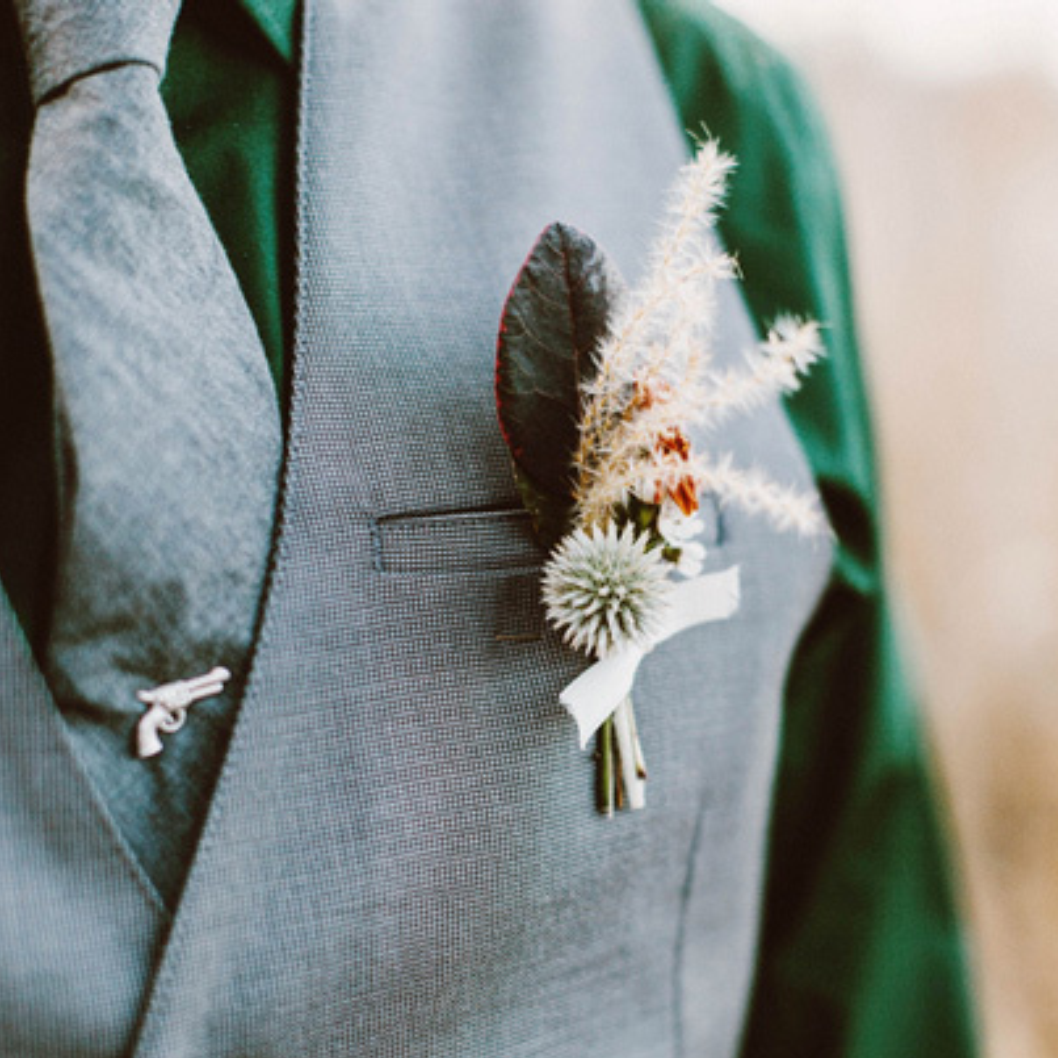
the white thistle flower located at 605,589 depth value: 0.284 m
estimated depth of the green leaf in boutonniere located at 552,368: 0.288 m
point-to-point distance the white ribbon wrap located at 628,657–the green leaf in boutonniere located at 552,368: 0.061 m
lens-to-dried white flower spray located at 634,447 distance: 0.280 m
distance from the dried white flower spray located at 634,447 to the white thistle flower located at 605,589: 0.029 m
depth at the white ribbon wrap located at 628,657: 0.289 m
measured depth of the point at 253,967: 0.274 m
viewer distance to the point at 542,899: 0.308 m
